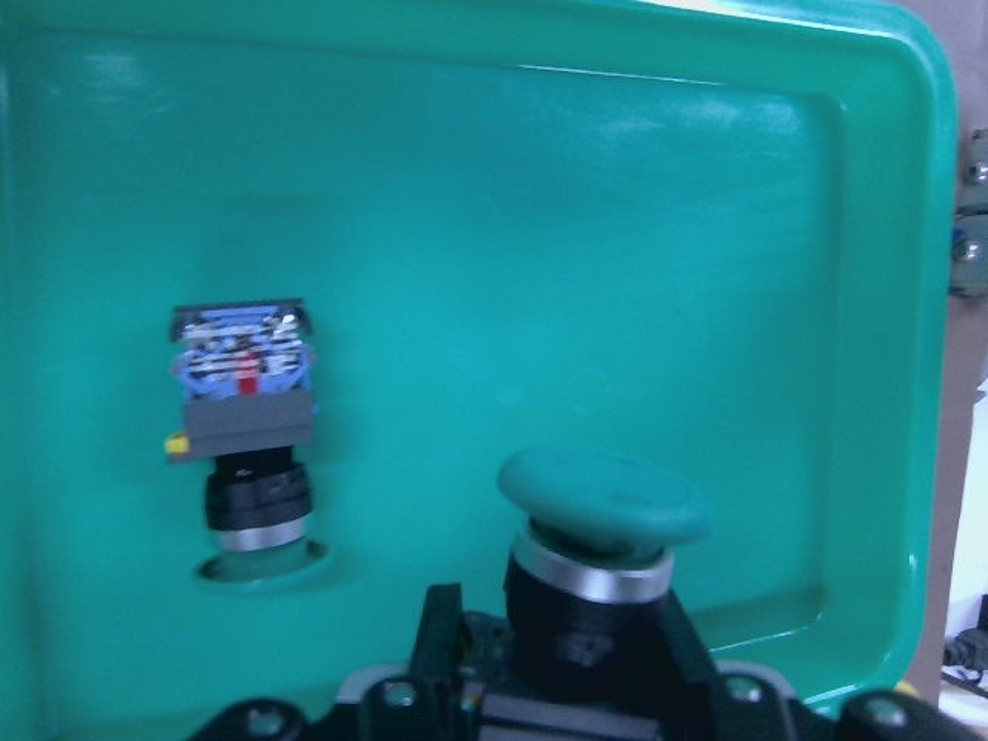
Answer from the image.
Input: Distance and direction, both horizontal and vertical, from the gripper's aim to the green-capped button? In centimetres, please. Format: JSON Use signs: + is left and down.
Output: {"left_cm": -1.0, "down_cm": -3.8}
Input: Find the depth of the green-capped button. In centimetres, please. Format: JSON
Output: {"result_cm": 12.7}
